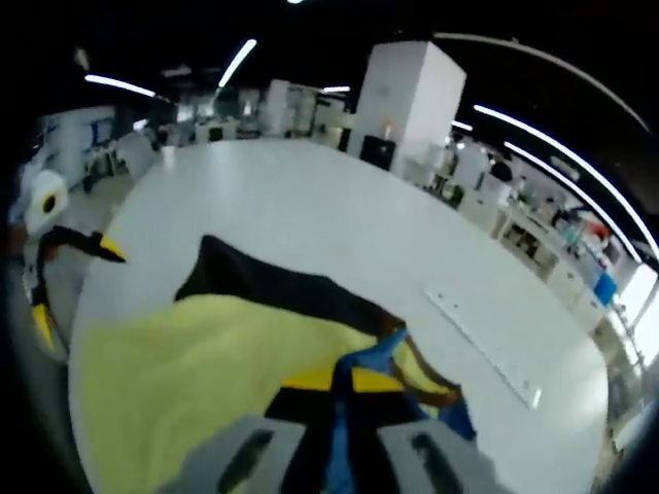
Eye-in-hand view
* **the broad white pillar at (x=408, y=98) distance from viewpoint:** 197.0 cm
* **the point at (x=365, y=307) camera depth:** 28.9 cm
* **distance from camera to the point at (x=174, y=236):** 32.6 cm
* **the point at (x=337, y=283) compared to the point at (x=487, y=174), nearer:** The point at (x=337, y=283)
